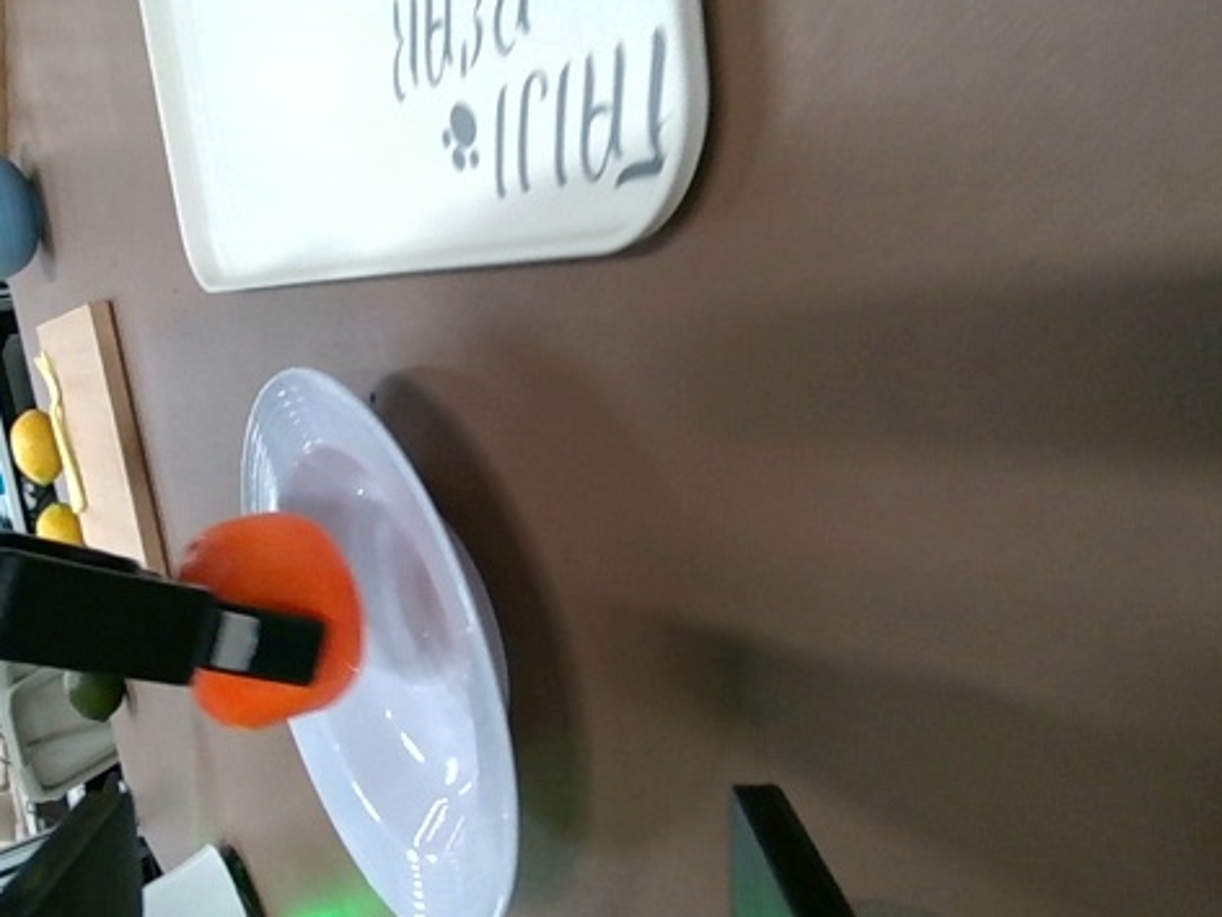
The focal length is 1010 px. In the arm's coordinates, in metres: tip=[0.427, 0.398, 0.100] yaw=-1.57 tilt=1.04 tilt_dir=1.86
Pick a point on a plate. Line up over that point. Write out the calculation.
Plate: at (407, 757)
Where the gripper would land: (849, 625)
Gap right in the image ≈ -0.191 m
Gap up in the image ≈ -0.156 m
Image right, in the arm's axes = (cos(yaw), sin(yaw)) = (cos(-1.57), sin(-1.57)) = (0.001, -1.000)
Image up, in the arm's axes = (-sin(yaw), cos(yaw)) = (1.000, 0.001)
Move = gap right · image right + gap up · image up = -0.191 · (0.001, -1.000) + (-0.156) · (1.000, 0.001) = (-0.156, 0.191) m
Goal = tip + move = (0.427, 0.398) + (-0.156, 0.191) = (0.271, 0.589) m
Distance to move = √((-0.156)² + 0.191²) = 0.247 m
Lined up before moving (within 0.02 m)? 0.247 ≥ 0.02, so no
